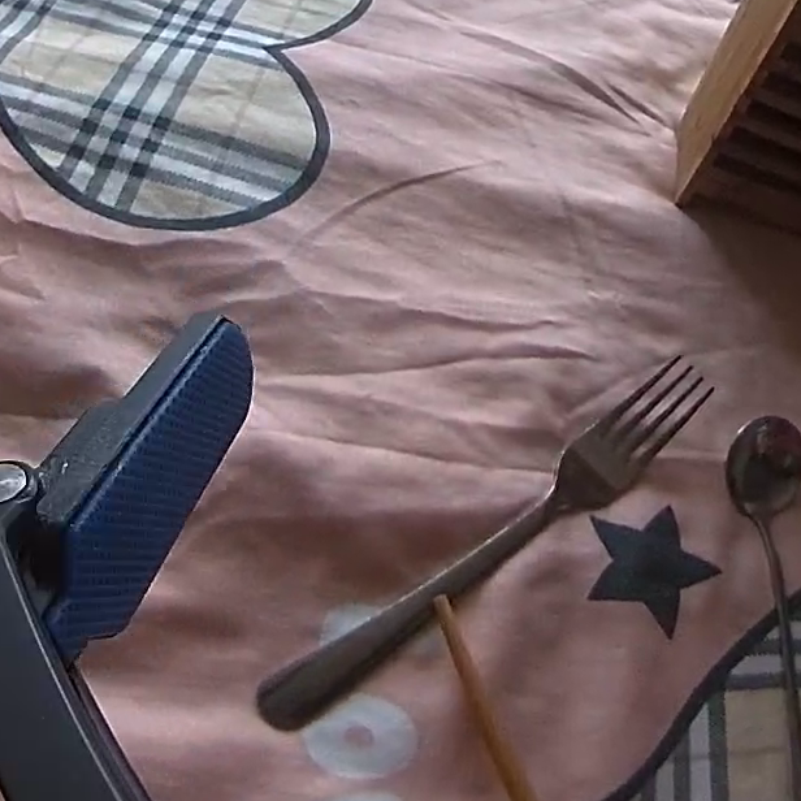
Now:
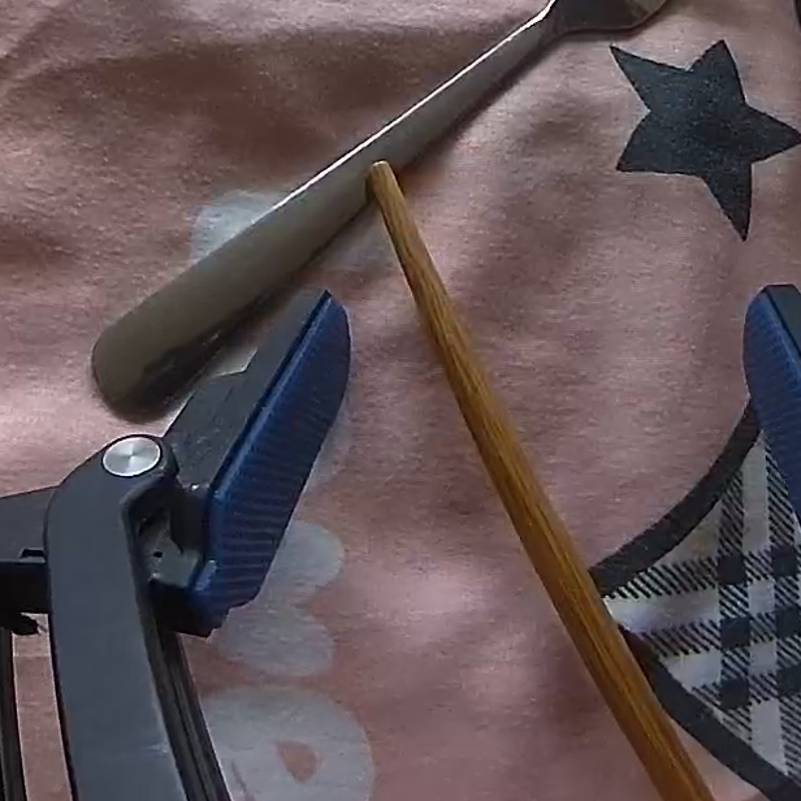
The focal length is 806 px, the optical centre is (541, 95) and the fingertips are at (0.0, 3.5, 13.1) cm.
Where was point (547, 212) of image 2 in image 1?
[541, 625]
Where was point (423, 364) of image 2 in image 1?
[460, 709]
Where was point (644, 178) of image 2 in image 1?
[604, 604]
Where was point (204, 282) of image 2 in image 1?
[330, 657]
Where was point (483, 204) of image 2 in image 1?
[501, 620]
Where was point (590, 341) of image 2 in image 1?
[562, 699]
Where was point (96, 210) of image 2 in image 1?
[259, 607]
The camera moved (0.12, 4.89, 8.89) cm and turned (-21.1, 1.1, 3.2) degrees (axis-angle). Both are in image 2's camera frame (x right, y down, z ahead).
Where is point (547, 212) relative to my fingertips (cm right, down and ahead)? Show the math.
In image 1: (541, 625)
Lens distortion: too large to triangulate
Depth ≈ 13.8 cm
Right of the camera = (x − centre x) × depth / focal length = (547 − 541) × 13.8 / 806 = 0.1 cm
Down from the camera = (y − centre y) × depth / focal length = (212 − 95) × 13.8 / 806 = 2.0 cm
Offset = (right, down, depth) − fingertips = (0.1, 2.0, 13.8) − (0.0, 3.5, 13.1) = (0.1, -1.5, 0.7) cm
Between the fingers? maybe
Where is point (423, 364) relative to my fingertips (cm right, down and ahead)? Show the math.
In image 1: (460, 709)
Lens distortion: too large to triangulate
Depth ≈ 11.9 cm
Right of the camera ≈ -1.8 cm
Down from the camera ≈ 4.2 cm
Offset = (right, down, depth) − fingertips = (-1.8, 4.2, 11.9) − (0.0, 3.5, 13.1) = (-1.8, 0.7, -1.2) cm
Between the fingers? yes
